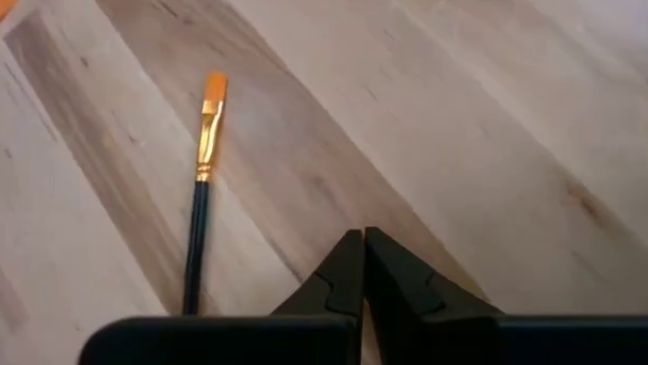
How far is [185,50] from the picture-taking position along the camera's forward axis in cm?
13.0

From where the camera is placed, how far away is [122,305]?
120 millimetres

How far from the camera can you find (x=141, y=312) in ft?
0.388

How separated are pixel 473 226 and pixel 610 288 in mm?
38

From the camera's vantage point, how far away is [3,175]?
14.1 centimetres

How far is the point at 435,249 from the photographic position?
102 mm

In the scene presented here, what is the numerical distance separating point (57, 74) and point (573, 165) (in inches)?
7.49

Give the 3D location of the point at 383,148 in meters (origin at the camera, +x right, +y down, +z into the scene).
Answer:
(0.019, -0.011, 0.109)

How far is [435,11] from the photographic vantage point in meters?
0.112

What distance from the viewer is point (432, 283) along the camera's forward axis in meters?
0.068

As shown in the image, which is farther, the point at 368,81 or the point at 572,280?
the point at 368,81

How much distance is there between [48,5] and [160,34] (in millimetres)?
58

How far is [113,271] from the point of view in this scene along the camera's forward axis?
12.3 centimetres

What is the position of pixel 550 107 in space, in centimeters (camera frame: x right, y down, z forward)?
(6.8, -2.3, 10.0)

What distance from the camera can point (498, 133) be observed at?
0.336ft

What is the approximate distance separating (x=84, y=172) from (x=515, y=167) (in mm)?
151

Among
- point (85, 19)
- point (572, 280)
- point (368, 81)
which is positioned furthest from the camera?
point (85, 19)

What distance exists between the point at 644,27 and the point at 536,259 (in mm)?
76

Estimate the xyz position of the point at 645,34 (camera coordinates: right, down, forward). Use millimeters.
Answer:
(95, -43, 97)

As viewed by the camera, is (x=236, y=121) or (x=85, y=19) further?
(x=85, y=19)

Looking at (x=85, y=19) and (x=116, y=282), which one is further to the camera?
(x=85, y=19)

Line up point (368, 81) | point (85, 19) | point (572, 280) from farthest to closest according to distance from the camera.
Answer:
point (85, 19) → point (368, 81) → point (572, 280)

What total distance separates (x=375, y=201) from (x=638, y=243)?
2.85 inches
